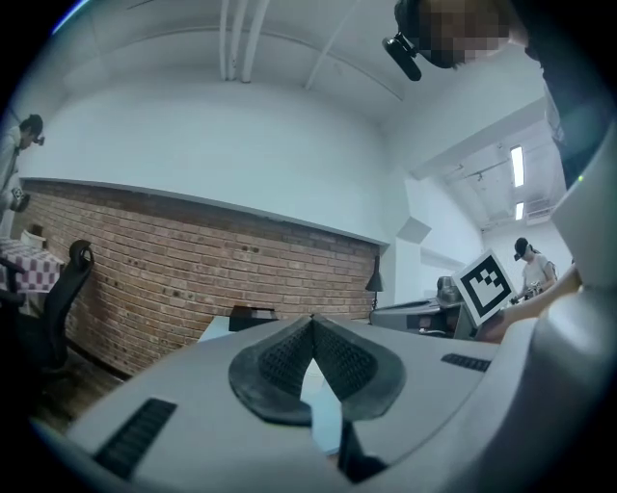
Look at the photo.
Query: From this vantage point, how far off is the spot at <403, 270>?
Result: I'd estimate 111.6 cm.
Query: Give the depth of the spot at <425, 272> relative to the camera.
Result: Looks like 149.3 cm.
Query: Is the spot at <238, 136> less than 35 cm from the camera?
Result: No
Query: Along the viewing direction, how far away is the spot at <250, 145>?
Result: Its depth is about 86.0 cm.
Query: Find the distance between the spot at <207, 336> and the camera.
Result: About 48.9 cm from the camera.
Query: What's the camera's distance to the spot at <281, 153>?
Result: Looks like 93.9 cm.
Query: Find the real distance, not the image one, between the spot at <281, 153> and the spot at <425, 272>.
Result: Somewhere around 198.3 cm.
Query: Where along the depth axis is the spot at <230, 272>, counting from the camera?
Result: Roughly 82.8 cm.
